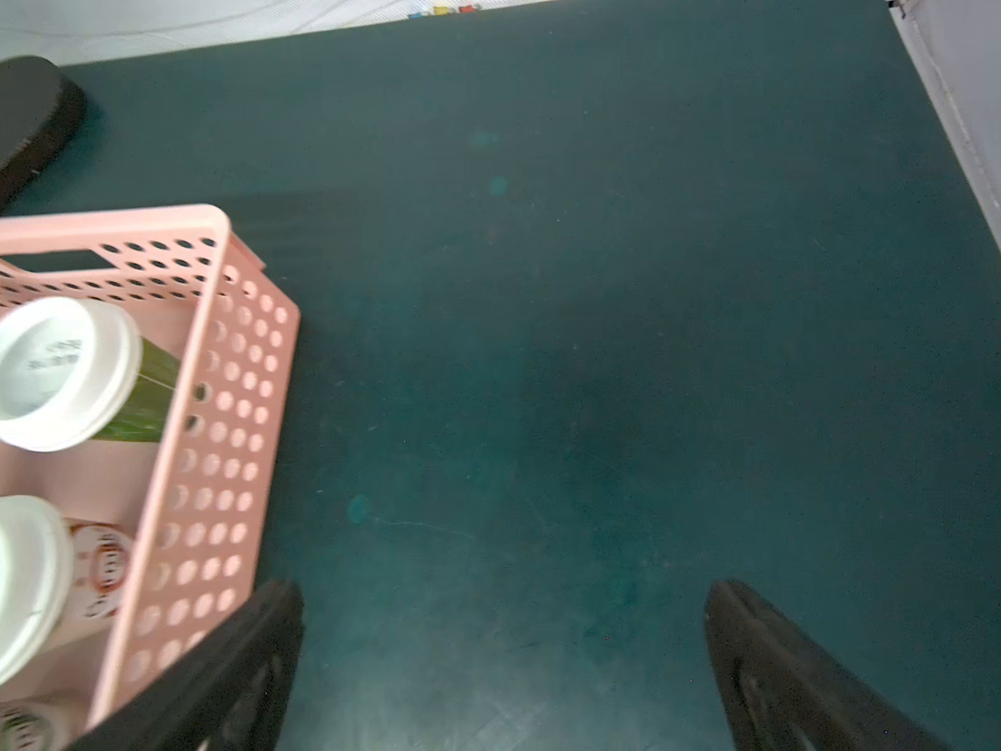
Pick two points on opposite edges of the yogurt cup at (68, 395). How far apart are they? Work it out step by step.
Actual span ~ 7.1 cm
Endpoints: (64, 448), (78, 299)
Apparent span = sqrt((78 - 64)**2 + (448 - 299)**2) = 150 px
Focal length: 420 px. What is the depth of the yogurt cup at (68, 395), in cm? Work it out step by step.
Distance = focal length * actual span / apparent span = 420 * 7.1 / 150 = 19.9 cm
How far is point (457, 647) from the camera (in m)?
0.216
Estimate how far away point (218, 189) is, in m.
0.343
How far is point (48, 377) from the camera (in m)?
0.209
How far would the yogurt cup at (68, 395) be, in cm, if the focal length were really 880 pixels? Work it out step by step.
Distance = focal length * actual span / apparent span = 880 * 7.1 / 150 = 41.7 cm
